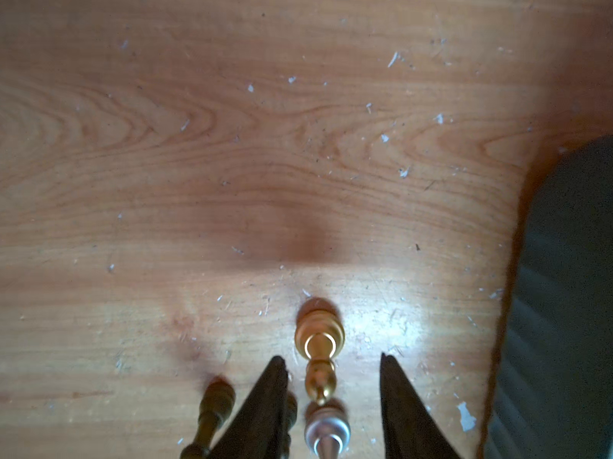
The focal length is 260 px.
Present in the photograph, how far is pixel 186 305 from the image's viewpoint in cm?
13.8

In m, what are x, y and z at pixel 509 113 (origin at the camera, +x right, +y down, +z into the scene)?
(0.096, -0.052, 0.112)

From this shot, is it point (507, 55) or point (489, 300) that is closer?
point (507, 55)

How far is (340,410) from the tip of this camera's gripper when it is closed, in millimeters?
73

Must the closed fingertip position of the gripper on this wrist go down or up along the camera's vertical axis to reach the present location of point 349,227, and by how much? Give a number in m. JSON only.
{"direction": "up", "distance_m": 0.049}

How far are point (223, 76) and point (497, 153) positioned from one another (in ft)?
0.432

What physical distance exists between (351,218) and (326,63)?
67 millimetres

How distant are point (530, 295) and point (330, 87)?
0.129m

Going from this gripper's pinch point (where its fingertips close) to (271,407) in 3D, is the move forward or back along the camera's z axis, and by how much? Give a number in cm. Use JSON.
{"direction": "back", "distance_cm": 2.1}

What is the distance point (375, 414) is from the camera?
0.149m

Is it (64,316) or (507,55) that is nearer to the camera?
(507,55)

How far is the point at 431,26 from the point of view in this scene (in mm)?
106

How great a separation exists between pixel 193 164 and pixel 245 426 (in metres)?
0.100

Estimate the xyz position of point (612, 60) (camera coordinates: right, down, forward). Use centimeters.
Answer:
(14.3, -7.4, 10.5)

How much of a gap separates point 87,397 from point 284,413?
4.91 inches

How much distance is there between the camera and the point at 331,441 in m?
0.140

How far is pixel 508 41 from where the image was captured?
4.17 inches

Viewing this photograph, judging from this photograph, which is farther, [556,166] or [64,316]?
[64,316]

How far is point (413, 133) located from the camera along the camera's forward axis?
4.57 inches

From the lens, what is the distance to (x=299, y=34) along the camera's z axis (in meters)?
0.110

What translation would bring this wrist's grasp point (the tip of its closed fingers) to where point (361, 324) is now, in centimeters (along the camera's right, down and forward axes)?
(2.1, 0.0, 4.1)

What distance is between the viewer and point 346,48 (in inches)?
4.34

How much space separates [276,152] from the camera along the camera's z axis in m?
0.121

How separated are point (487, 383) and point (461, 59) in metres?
0.164

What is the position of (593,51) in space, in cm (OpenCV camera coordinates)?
(13.3, -7.7, 10.5)
